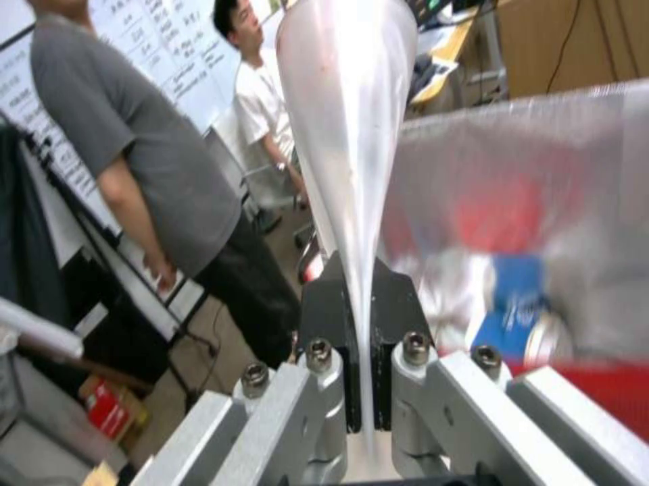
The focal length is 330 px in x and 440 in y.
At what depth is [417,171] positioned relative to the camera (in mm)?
430

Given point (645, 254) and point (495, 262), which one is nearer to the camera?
point (645, 254)

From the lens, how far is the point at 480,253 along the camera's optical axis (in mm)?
436

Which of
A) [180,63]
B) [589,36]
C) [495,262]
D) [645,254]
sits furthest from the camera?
[180,63]

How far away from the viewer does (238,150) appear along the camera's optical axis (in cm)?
202.6

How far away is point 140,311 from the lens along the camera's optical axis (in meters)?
2.41

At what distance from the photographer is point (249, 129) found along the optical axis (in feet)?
6.01

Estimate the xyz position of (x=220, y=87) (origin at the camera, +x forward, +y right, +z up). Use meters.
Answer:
(2.546, -0.798, 0.928)

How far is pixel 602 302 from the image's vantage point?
0.36 m

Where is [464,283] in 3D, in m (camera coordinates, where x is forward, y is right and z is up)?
(0.461, 0.199, -0.040)

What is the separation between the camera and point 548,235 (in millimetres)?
372

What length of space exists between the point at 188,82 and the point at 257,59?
3.025 feet

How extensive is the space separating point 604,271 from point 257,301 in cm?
95.6

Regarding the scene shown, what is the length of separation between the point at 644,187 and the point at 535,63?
49.64 inches

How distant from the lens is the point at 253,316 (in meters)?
1.16

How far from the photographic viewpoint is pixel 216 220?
105.2 centimetres

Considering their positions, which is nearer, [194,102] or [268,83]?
[268,83]

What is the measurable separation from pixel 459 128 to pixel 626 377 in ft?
0.79

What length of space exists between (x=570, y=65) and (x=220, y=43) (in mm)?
2249

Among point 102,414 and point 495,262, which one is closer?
point 495,262

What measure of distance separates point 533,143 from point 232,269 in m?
0.92

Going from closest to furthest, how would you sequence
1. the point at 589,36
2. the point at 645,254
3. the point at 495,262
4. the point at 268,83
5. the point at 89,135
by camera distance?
the point at 645,254
the point at 495,262
the point at 89,135
the point at 589,36
the point at 268,83

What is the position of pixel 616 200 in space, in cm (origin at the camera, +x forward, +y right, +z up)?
(31.5, 28.4, 3.3)
